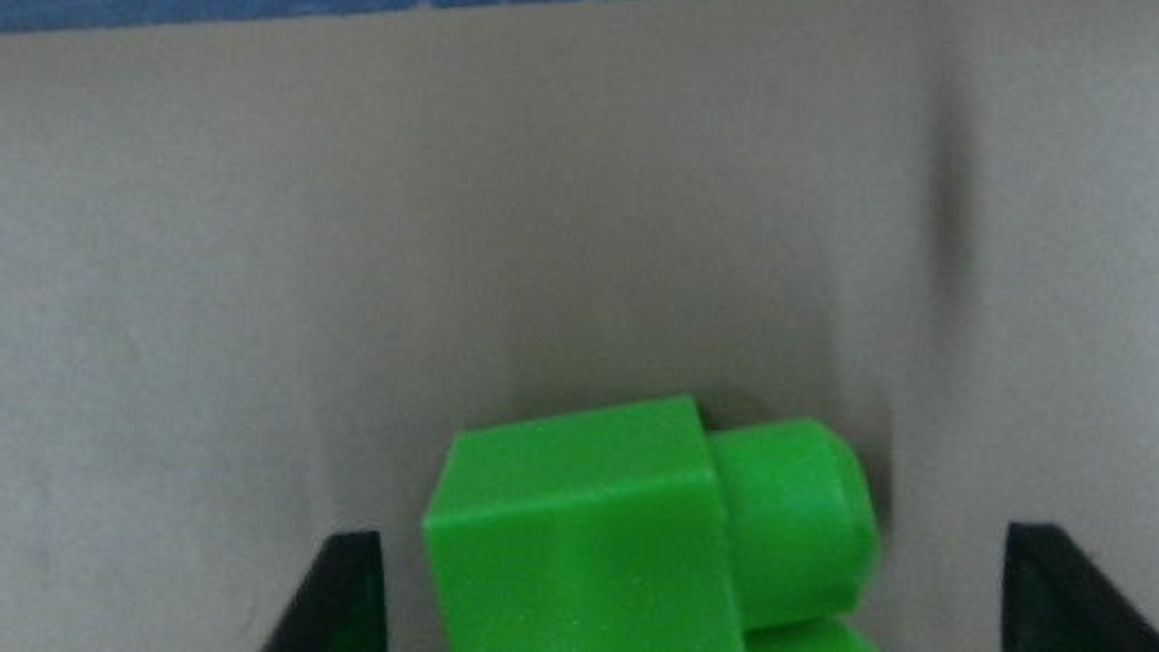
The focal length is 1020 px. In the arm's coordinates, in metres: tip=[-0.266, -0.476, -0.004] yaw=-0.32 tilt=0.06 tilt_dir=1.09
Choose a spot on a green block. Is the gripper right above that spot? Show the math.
Green block: pixel (611, 547)
Spot straight below the gripper: (687, 552)
Error right in the picture ≈ -0.012 m
Error up in the picture ≈ 0.014 m
Picture right, in the arm's axes = (cos(yaw), sin(yaw)) = (cos(-0.32), sin(-0.32)) = (0.949, -0.315)
Picture up, in the arm's axes = (-sin(yaw), cos(yaw)) = (0.315, 0.949)
Move = error right × picture right + error up × picture up = -0.012 × (0.949, -0.315) + 0.014 × (0.315, 0.949) = (-0.007, 0.017) m
Goal = tip + move = (-0.266, -0.476) + (-0.007, 0.017) = (-0.273, -0.459) m
Length of the move = √((-0.007)² + 0.017²) = 0.018 m
Lined up (within 0.02 m)? 0.018 < 0.02, so yes
